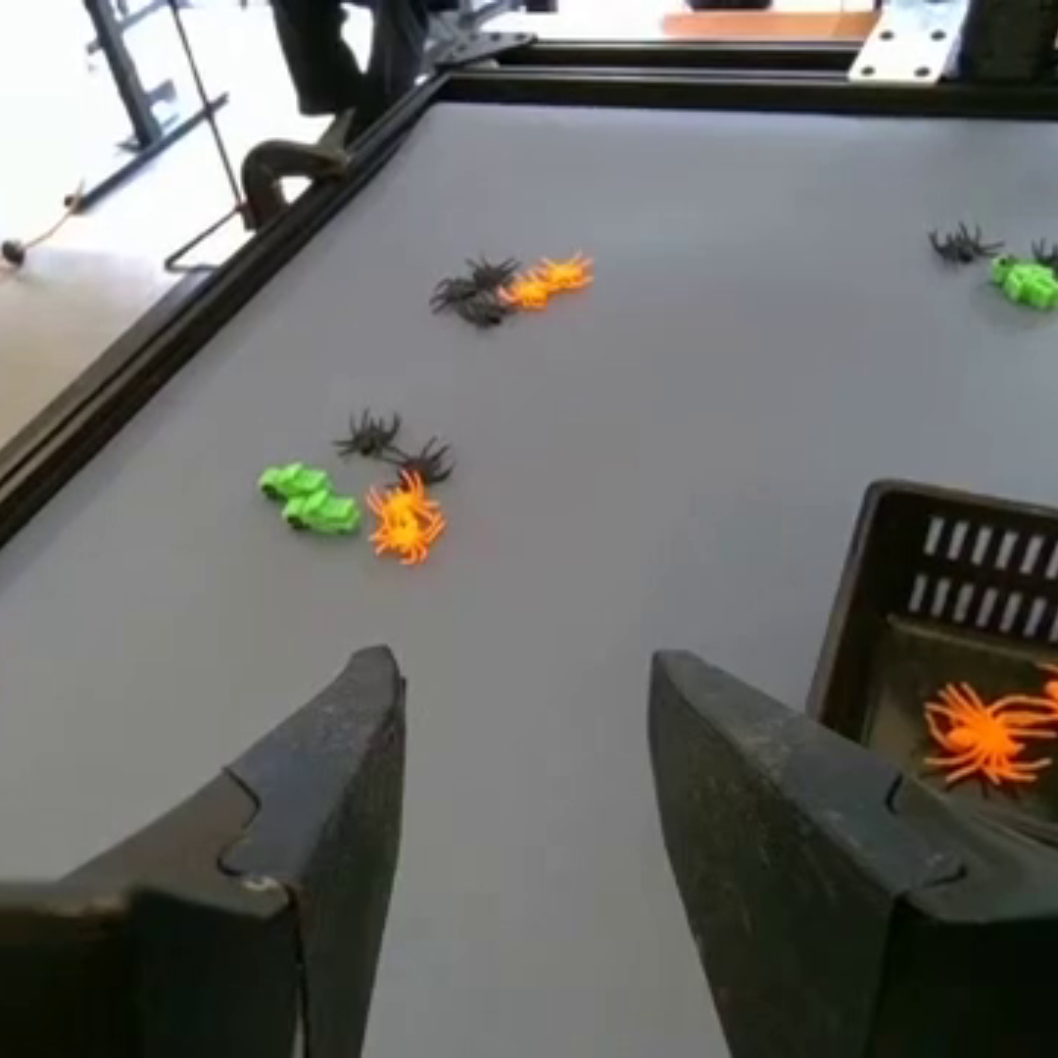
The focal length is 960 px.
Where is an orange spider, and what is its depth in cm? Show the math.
Position in the image: (983, 733)
Edge pixels: (933, 736), (1053, 736)
Apparent size = 1053 − 933 = 120 px
Actual size ≈ 3.4 cm
Distance = focal length × actual size ÷ apparent size = 960 × 3.4 ÷ 120 = 27.2 cm
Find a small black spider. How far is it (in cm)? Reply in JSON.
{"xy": [965, 248], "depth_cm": 46.9}
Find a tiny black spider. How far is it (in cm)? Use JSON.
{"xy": [368, 436], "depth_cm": 45.2}
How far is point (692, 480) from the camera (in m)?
0.40
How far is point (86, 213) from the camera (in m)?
2.78
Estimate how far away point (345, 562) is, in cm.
39.9
